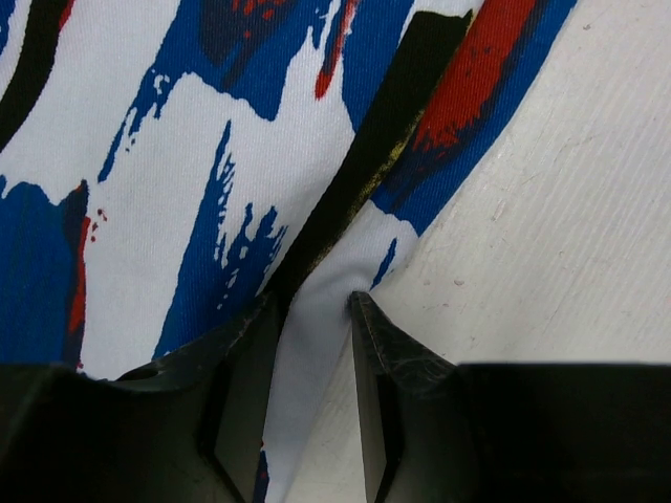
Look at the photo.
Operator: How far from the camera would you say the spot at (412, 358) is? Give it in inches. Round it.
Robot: 3
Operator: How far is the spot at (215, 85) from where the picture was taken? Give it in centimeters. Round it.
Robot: 14
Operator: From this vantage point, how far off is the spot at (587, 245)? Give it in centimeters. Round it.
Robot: 15
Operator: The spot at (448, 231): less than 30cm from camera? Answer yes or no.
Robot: yes
